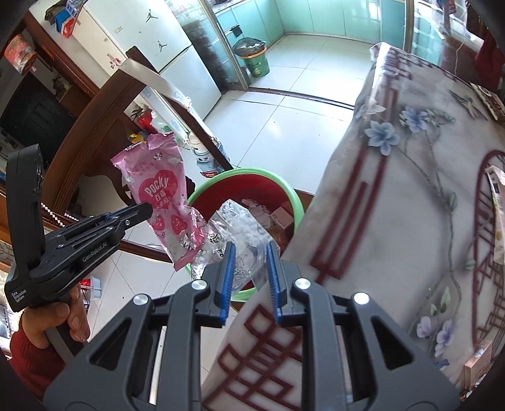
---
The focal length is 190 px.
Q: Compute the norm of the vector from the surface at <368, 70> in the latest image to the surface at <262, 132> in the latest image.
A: Around 121.5 centimetres, point to point.
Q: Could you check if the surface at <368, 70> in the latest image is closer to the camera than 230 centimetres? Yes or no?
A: Yes
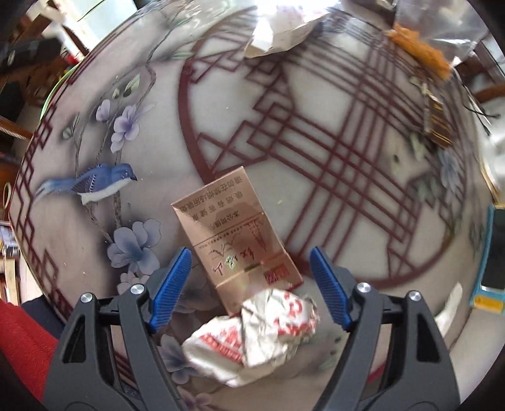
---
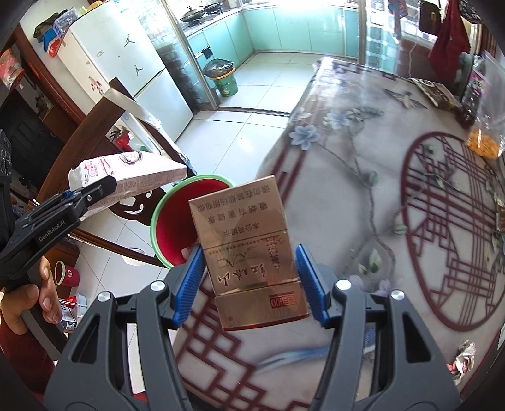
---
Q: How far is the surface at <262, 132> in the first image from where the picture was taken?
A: Close to 128.6 centimetres.
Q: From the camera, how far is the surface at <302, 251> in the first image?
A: 21.3 centimetres.
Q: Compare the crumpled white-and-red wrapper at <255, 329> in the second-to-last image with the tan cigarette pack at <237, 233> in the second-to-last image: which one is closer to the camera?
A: The crumpled white-and-red wrapper is closer.
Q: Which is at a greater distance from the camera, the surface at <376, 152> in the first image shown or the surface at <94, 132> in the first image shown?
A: The farther one is the surface at <94, 132> in the first image shown.
